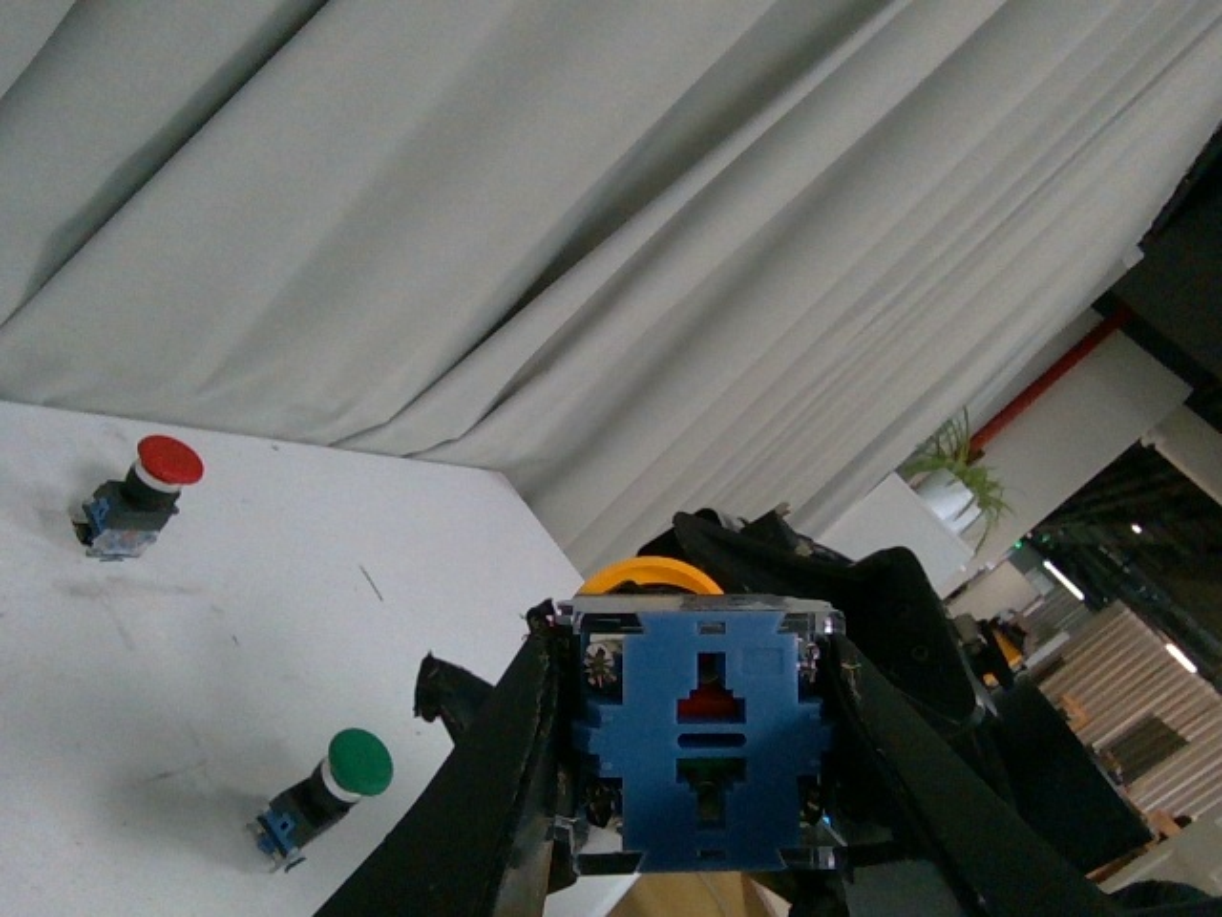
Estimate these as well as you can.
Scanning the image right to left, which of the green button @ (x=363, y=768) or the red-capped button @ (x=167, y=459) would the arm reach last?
the red-capped button

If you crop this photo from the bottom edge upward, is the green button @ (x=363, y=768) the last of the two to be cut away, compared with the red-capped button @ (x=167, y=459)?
no

